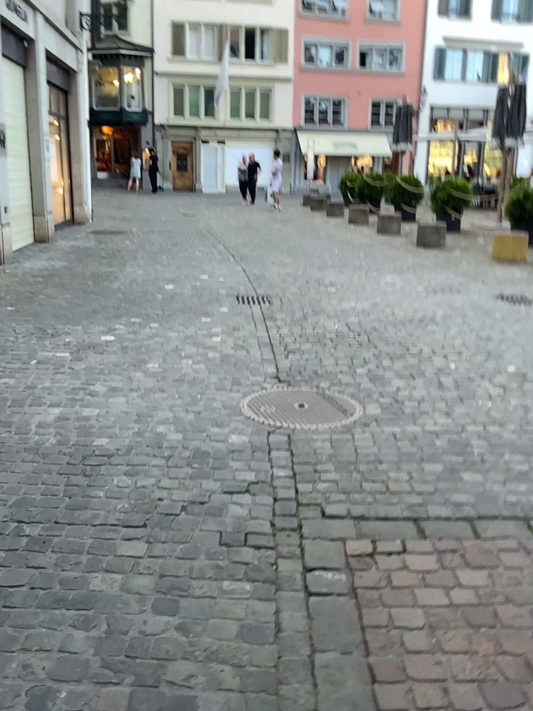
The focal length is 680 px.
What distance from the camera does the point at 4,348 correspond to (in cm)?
483

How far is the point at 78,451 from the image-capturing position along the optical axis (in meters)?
3.21

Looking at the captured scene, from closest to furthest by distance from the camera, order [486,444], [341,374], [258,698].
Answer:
1. [258,698]
2. [486,444]
3. [341,374]

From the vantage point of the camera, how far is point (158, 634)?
1993 millimetres

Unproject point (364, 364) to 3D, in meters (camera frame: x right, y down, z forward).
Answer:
(0.68, 0.06, 4.78)

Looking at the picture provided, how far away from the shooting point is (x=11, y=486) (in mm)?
2838

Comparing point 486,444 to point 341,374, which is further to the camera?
point 341,374

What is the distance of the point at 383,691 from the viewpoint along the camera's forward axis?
182 cm

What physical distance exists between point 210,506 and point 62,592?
0.76 metres

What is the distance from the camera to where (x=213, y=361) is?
4809 mm

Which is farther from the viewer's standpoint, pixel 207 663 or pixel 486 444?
pixel 486 444

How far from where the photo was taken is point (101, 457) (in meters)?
3.16

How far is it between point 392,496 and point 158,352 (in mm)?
2518

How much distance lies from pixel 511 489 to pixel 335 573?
1021 millimetres

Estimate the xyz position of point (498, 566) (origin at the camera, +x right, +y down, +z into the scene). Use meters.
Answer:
(0.79, 0.72, 2.37)

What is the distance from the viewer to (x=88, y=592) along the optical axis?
7.09 ft

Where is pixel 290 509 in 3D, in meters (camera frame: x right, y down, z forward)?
(0.10, 0.62, 2.78)

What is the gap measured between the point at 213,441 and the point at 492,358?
239 centimetres

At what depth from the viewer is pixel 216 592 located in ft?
7.24

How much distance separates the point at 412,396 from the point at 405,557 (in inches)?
70.7

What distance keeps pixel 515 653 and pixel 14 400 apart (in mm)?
2891

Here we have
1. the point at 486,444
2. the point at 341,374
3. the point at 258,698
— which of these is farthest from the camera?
the point at 341,374
